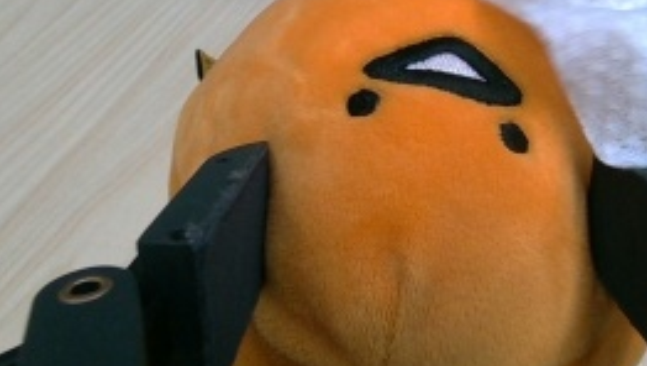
- how far past point (458, 265) is point (238, 95), depth-wise
- 2.4 centimeters
- From point (480, 95), how far is point (92, 280)?
- 6.2 centimeters
- What's the depth of point (480, 63) in this frame?
- 8.8 centimeters
- If I'm looking through this camera, how far away is the orange plush at (416, 218)?
- 7.9 centimeters
- what depth is point (92, 280) at
- 6.8 centimeters
